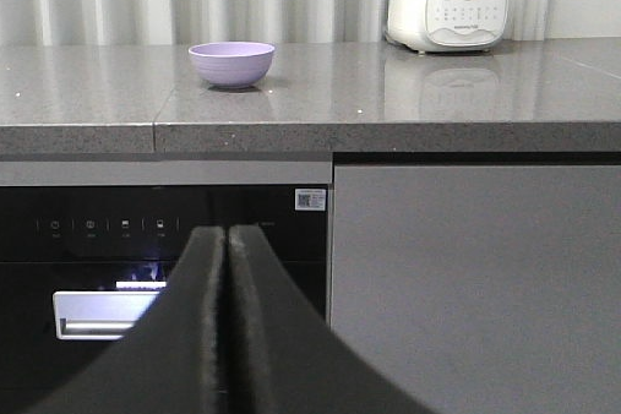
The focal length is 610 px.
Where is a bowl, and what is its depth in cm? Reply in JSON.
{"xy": [233, 65], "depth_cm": 87.2}
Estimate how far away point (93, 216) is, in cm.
80.1
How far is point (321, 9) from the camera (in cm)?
133.5
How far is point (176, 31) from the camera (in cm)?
136.5
